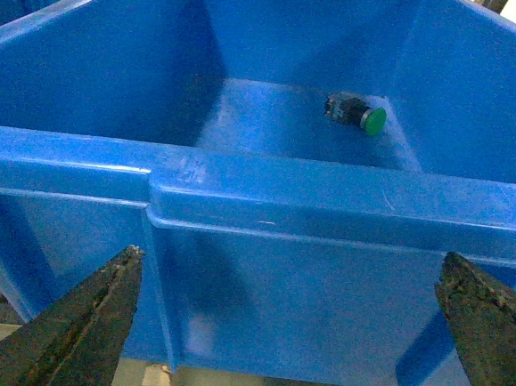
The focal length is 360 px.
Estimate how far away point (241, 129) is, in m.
0.457
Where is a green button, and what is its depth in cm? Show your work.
Location: (376, 119)
Opposite edges: (370, 136), (379, 108)
Apparent size = √((379 − 370)² + (136 − 108)²) = 29 px
Real size ≈ 3.7 cm
Depth = focal length × real size / apparent size = 360 × 3.7 / 29 = 45.9 cm
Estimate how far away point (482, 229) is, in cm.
10.0
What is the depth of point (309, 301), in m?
0.152
